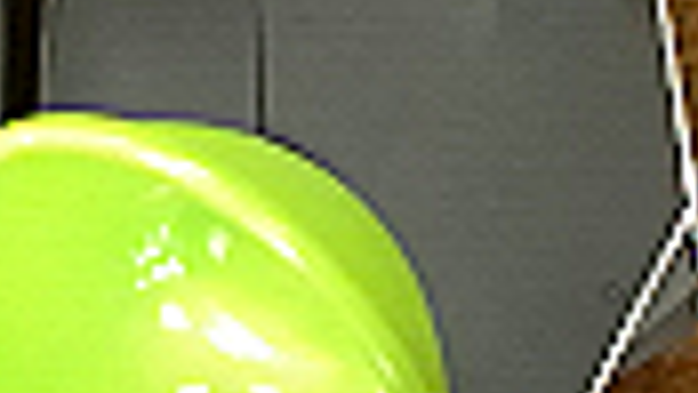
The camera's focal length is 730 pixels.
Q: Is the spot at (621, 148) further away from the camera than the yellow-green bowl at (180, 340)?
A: Yes
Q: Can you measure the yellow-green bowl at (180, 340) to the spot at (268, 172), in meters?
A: 0.061
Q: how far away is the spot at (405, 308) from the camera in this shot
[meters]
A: 0.127
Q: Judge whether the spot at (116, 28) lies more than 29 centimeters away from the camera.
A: Yes
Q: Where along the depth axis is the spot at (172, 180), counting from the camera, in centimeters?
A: 12.6
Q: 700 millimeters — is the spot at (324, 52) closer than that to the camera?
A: Yes
